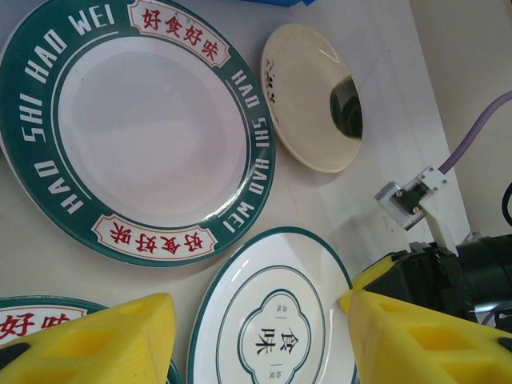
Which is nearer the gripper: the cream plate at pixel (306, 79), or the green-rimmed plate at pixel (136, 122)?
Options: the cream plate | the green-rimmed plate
the green-rimmed plate
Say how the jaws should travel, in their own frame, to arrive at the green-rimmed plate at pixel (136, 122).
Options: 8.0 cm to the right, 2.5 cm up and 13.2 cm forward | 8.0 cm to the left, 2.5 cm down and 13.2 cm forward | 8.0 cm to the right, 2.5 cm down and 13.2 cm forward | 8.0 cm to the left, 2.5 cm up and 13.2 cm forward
8.0 cm to the left, 2.5 cm up and 13.2 cm forward
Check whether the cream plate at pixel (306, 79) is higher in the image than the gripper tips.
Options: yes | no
yes
